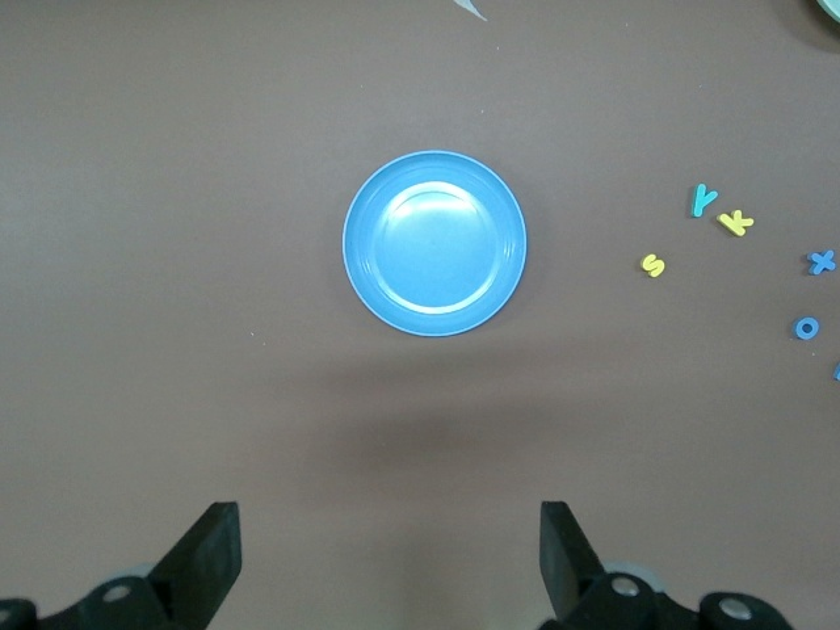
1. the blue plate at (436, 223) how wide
It's about 19.4 centimetres across.
